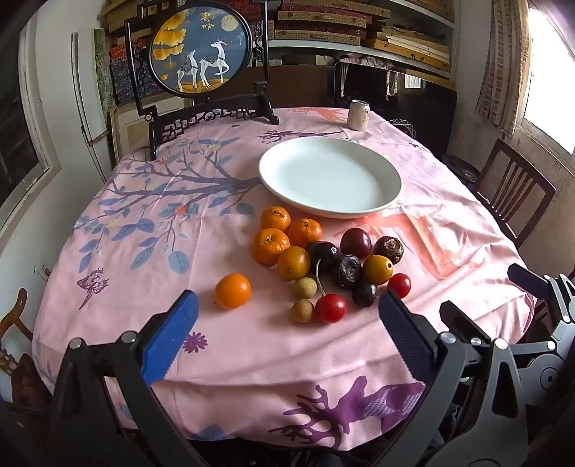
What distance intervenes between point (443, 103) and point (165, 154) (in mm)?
1696

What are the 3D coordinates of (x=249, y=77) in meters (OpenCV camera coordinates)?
(-0.224, -0.889, 1.072)

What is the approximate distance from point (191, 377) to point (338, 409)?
0.136m

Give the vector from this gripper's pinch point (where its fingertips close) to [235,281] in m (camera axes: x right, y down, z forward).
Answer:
(-0.052, 0.020, 0.084)

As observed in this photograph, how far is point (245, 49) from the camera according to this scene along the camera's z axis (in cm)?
48.6

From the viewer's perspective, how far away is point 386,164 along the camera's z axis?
15.50 inches

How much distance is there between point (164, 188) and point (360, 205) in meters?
0.366

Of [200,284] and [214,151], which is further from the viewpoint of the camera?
[214,151]

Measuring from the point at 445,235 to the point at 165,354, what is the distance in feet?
1.269

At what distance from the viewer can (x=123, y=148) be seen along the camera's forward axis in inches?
45.00

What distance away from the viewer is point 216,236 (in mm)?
295

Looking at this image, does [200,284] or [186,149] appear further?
[186,149]

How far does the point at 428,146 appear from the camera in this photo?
4.251 ft

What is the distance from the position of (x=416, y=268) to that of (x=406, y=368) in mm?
141

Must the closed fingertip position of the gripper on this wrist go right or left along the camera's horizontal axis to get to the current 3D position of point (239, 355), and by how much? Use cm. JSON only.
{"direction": "left", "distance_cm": 4.5}

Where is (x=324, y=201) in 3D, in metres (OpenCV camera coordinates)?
(0.058, -0.042, 0.345)

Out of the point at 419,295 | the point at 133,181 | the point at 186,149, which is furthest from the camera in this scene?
the point at 186,149

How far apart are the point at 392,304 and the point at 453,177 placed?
50.5cm

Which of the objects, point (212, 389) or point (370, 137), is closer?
point (212, 389)

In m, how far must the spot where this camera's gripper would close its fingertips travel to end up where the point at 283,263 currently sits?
0.097

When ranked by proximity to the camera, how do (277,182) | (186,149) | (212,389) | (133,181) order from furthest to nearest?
1. (186,149)
2. (133,181)
3. (277,182)
4. (212,389)

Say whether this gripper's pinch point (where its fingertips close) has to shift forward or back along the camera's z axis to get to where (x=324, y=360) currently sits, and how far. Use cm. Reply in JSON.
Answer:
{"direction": "forward", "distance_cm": 2.5}

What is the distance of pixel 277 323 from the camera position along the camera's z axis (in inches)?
8.29

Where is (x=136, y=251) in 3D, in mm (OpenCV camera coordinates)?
(-225, 35, 272)

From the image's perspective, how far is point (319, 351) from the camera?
16.1cm

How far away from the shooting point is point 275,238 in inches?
10.05

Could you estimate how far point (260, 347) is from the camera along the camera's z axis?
0.623 feet
